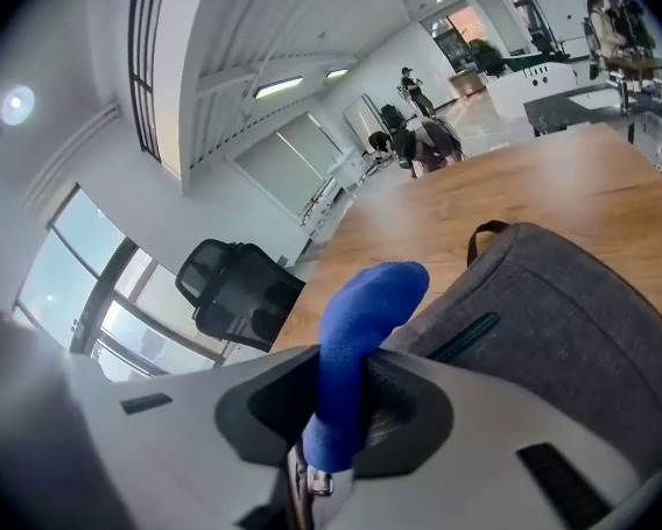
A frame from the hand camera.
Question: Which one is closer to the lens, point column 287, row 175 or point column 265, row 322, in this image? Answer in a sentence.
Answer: Point column 265, row 322 is in front.

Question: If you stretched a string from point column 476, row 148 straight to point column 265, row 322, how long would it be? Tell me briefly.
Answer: Roughly 3.52 metres.

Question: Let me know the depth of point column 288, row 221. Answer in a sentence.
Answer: Its depth is about 3.95 metres.

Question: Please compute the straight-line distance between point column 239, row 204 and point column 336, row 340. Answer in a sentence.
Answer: It's about 3.94 metres.

